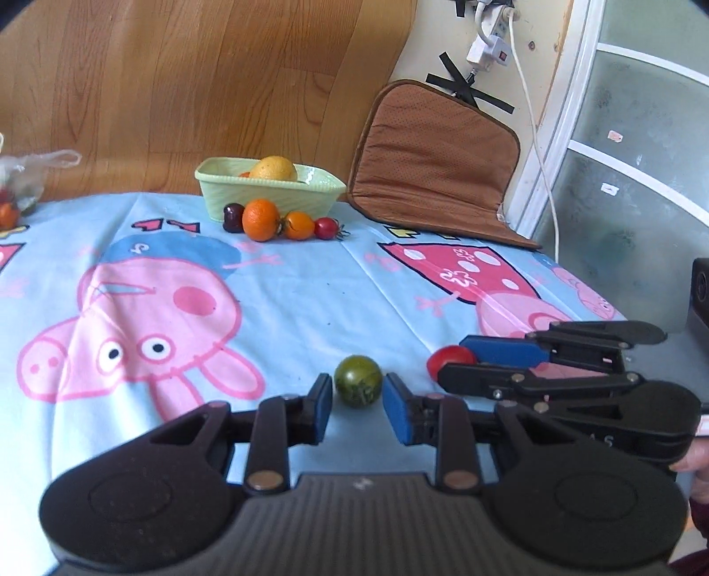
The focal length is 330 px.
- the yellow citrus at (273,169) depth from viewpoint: 13.5 inches
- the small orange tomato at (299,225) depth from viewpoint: 12.3 inches
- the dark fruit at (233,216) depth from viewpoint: 11.8 inches
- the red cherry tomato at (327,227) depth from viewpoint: 13.3 inches
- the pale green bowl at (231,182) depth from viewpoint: 11.5 inches
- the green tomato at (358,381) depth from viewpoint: 6.1 inches
